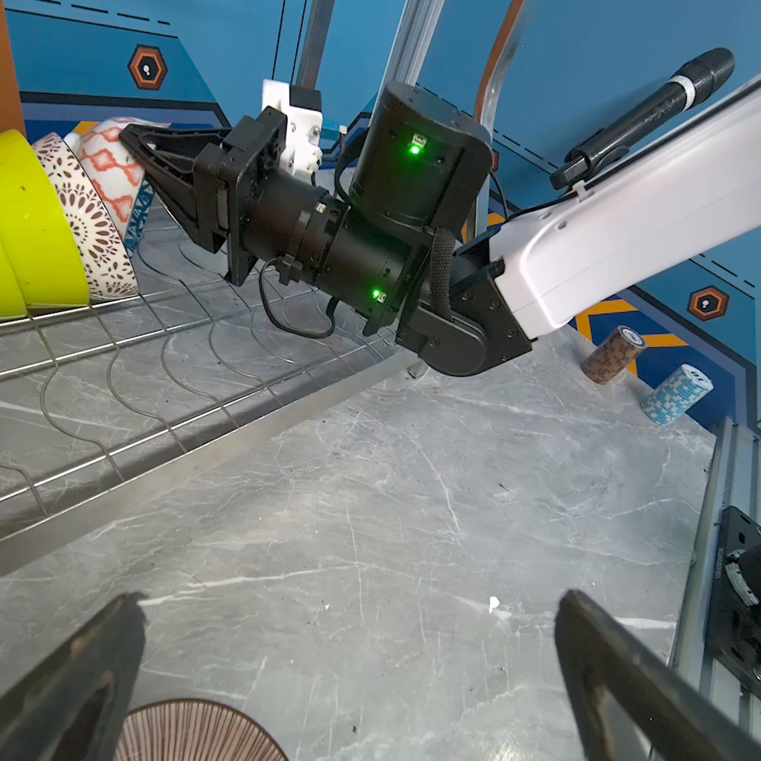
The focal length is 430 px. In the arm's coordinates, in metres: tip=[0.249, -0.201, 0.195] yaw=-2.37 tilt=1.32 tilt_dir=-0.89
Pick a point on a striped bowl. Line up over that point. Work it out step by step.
Striped bowl: at (200, 732)
Spot straight below the gripper: (256, 734)
Gap right in the picture ≈ -0.022 m
Gap up in the picture ≈ 0.002 m
Picture right, in the arm's axes = (cos(yaw), sin(yaw)) = (cos(-2.37), sin(-2.37)) = (-0.717, -0.697)
Picture up, in the arm's axes = (-sin(yaw), cos(yaw)) = (0.697, -0.717)
Move = gap right × picture right + gap up × picture up = -0.022 × (-0.717, -0.697) + 0.002 × (0.697, -0.717) = (0.017, 0.014) m
Target = tip + move = (0.249, -0.201) + (0.017, 0.014) = (0.266, -0.187) m
Length of the move = √(0.017² + 0.014²) = 0.022 m
Already lined up (within 0.02 m)? 0.022 ≥ 0.02, so no
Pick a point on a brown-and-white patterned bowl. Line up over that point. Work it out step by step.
Brown-and-white patterned bowl: at (87, 223)
Spot straight below the gripper: (256, 734)
Gap right in the picture ≈ -0.157 m
Gap up in the picture ≈ 0.229 m
Picture right, in the arm's axes = (cos(yaw), sin(yaw)) = (cos(-2.37), sin(-2.37)) = (-0.717, -0.697)
Picture up, in the arm's axes = (-sin(yaw), cos(yaw)) = (0.697, -0.717)
Move = gap right × picture right + gap up × picture up = -0.157 × (-0.717, -0.697) + 0.229 × (0.697, -0.717) = (0.272, -0.055) m
Target = tip + move = (0.249, -0.201) + (0.272, -0.055) = (0.521, -0.256) m
Length of the move = √(0.272² + (-0.055)²) = 0.278 m
Already lined up (within 0.02 m)? 0.278 ≥ 0.02, so no
